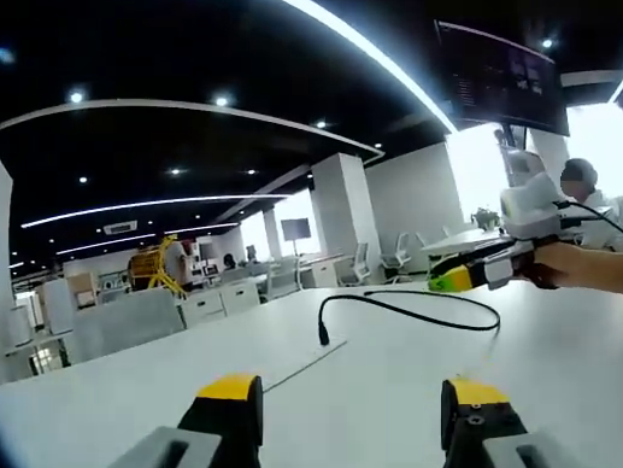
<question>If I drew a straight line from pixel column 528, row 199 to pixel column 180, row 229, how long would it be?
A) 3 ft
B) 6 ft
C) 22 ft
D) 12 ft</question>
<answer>C)</answer>
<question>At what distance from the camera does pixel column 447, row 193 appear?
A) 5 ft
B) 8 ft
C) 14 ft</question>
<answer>C)</answer>
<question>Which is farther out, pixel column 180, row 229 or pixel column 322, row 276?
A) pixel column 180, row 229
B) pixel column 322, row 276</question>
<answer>A)</answer>
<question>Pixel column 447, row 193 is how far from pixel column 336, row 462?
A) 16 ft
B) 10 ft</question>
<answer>A)</answer>
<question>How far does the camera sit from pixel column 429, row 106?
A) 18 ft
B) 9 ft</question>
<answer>B)</answer>
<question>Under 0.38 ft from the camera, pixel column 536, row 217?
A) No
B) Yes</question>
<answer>A)</answer>
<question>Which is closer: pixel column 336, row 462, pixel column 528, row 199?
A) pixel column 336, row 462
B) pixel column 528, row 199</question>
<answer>A)</answer>
